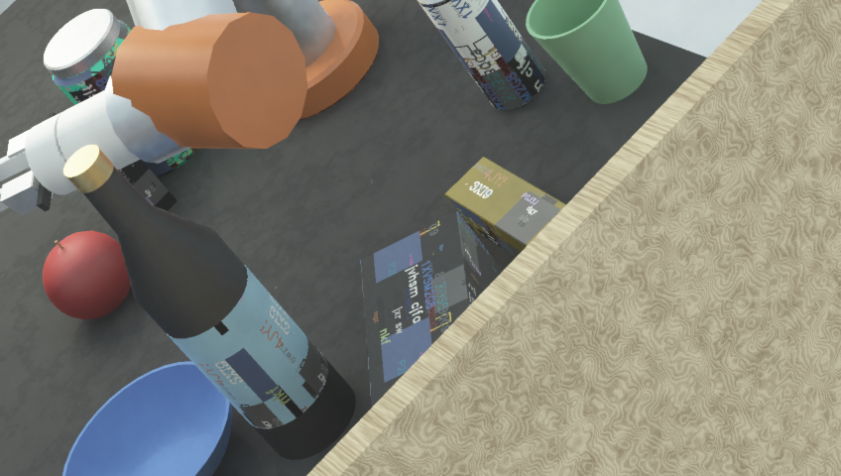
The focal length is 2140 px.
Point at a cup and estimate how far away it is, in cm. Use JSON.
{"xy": [590, 45], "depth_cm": 167.1}
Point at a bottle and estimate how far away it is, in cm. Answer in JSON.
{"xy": [220, 315], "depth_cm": 153.0}
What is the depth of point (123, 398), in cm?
173.7
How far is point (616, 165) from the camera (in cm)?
115.0
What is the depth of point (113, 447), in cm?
173.0
